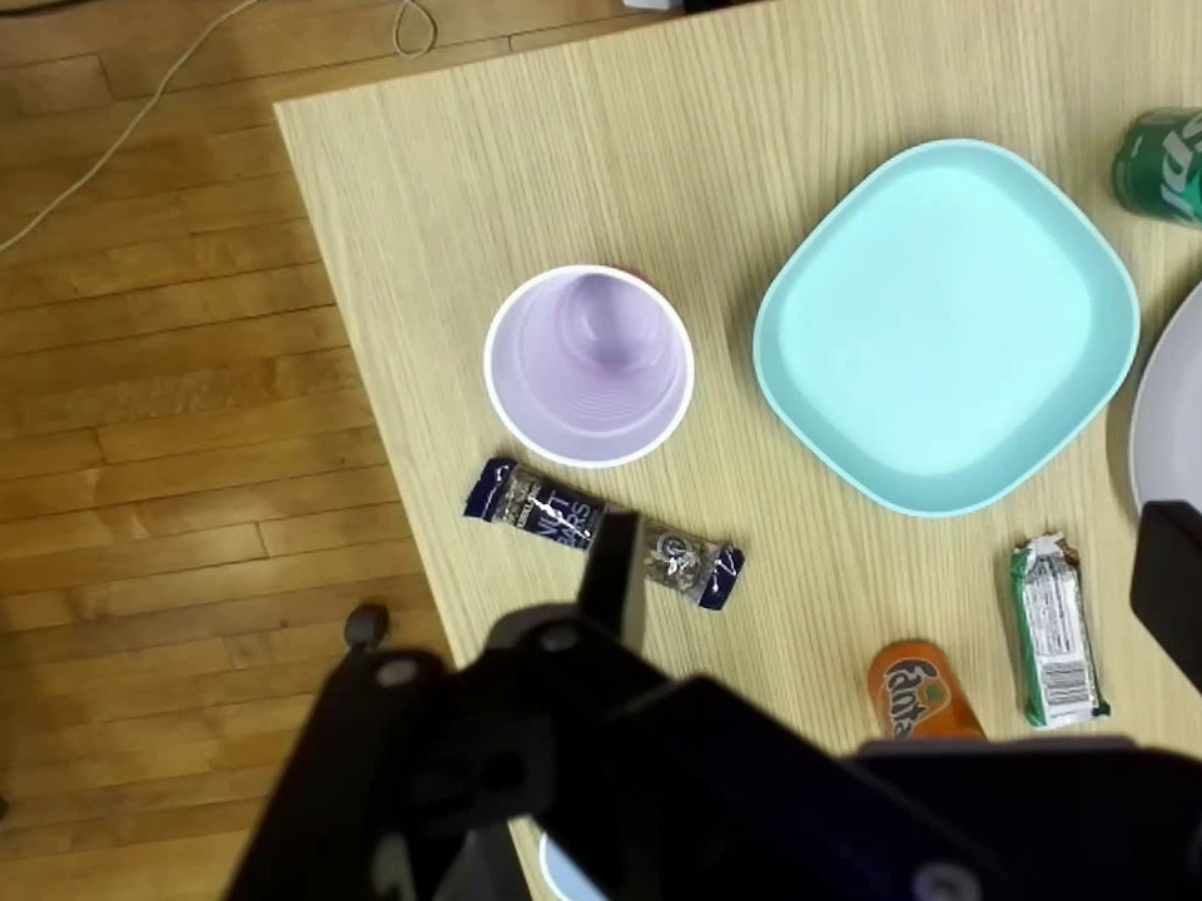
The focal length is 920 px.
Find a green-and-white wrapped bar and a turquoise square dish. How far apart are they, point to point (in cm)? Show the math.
Green-and-white wrapped bar: pixel (1057, 631), depth ≈ 55.1 cm
Turquoise square dish: pixel (942, 327), depth ≈ 52.1 cm
Offset across the image ≈ 19.4 cm
Depth offset = 55.1 − 52.1 = 3.0 cm
Distance = √(offset across the image² + depth offset²) = √(19.4² + 3.0²) = 19.6 cm
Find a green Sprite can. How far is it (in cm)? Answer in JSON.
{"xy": [1185, 170], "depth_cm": 42.3}
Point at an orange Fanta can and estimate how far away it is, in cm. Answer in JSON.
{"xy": [922, 692], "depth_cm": 53.3}
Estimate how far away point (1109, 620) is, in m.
0.577
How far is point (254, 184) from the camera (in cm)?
118.2
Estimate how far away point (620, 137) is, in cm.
48.9
